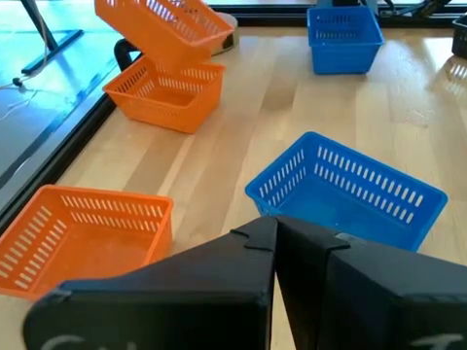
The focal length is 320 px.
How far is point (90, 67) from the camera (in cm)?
258.3
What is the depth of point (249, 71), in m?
0.579
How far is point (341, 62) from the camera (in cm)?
52.4
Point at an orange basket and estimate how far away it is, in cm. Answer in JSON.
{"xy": [85, 233], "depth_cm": 35.8}
